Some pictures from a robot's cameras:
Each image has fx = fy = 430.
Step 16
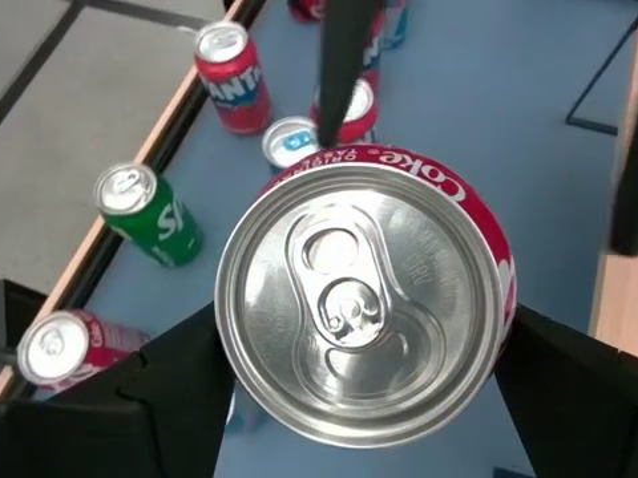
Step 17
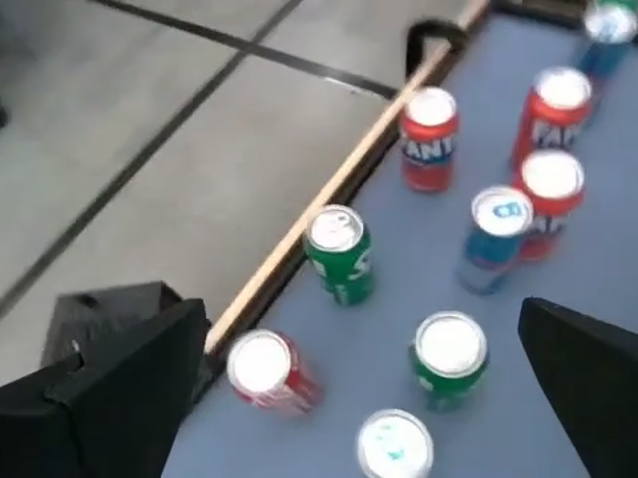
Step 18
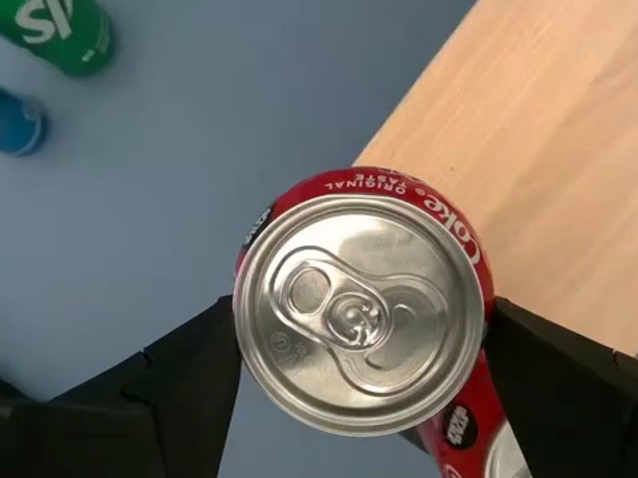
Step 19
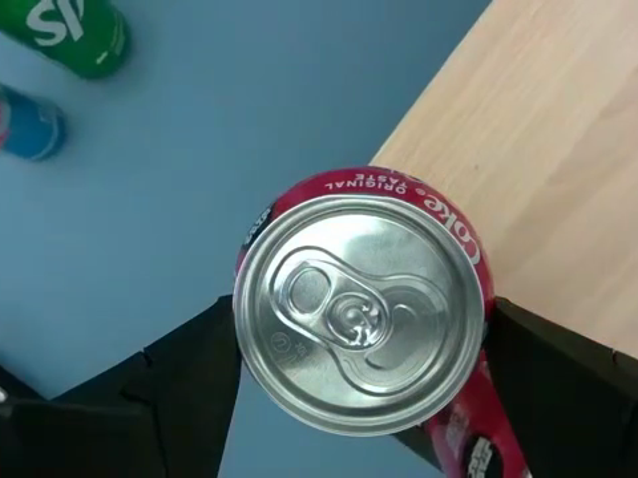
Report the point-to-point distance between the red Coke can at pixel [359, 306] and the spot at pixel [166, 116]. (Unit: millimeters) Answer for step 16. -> 520 mm
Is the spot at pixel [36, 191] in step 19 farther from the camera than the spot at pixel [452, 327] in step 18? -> yes
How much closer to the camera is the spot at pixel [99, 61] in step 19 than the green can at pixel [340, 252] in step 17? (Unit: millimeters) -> 87 mm
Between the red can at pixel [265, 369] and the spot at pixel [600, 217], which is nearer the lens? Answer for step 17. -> the red can at pixel [265, 369]
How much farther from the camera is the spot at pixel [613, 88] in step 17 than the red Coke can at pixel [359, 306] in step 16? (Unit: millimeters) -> 498 mm
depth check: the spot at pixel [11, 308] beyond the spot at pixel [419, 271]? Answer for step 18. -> yes
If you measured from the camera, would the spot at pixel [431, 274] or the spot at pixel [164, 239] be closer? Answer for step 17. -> the spot at pixel [431, 274]
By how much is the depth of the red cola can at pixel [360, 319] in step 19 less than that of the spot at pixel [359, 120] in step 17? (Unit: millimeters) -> 1652 mm
